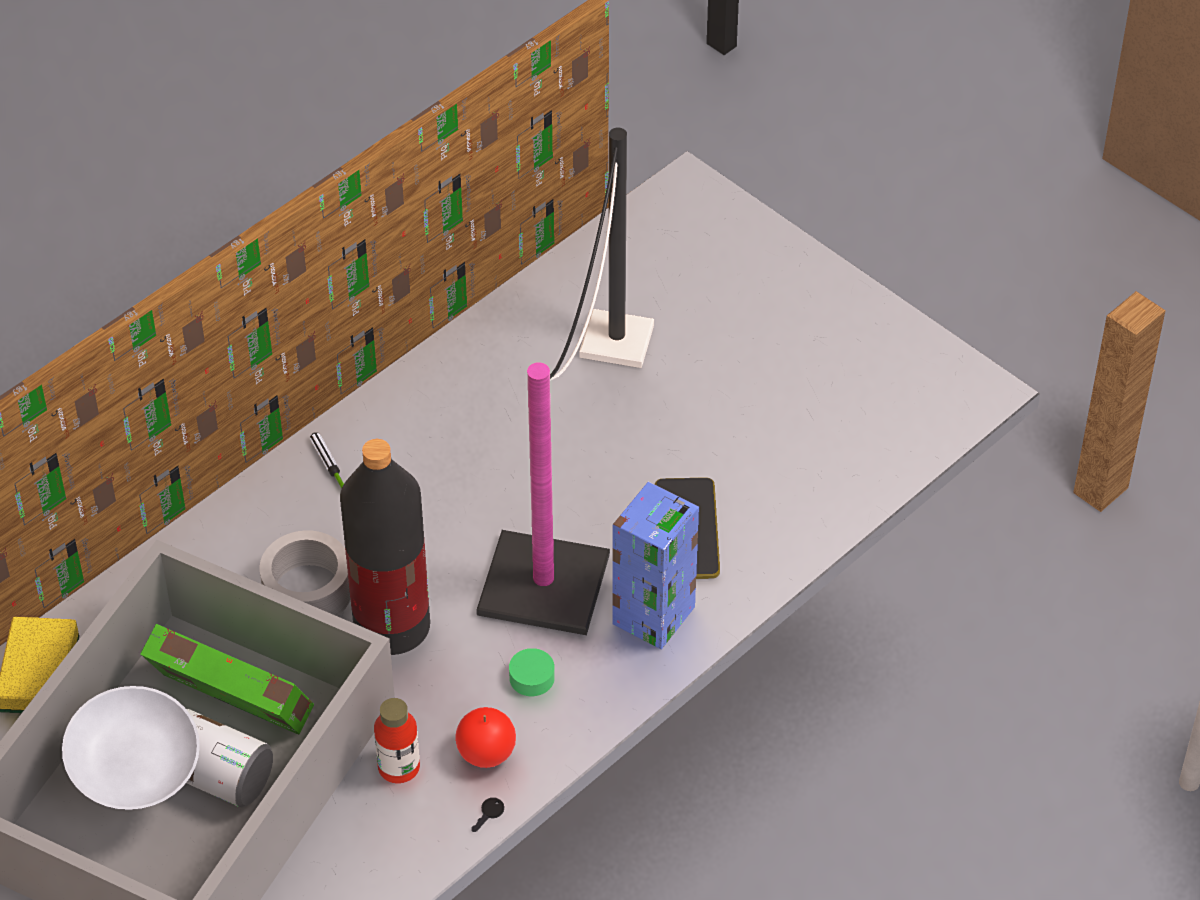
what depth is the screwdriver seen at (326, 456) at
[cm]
roughly 361 cm
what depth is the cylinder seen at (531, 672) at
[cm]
roughly 340 cm
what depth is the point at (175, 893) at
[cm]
roughly 324 cm
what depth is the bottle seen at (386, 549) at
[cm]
roughly 329 cm
